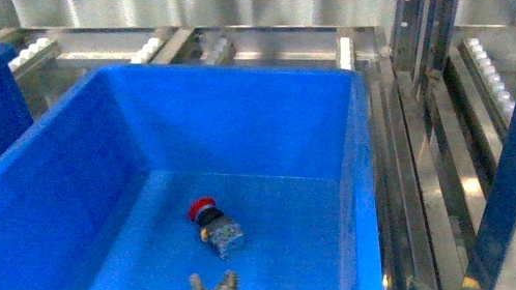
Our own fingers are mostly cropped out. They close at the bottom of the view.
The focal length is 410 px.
Measured sideways from the fingers, the position of the red cap located at 205,201 is 12 cm left.
The remaining forward travel before the fingers are even with the red cap located at 205,201 is 37 cm.
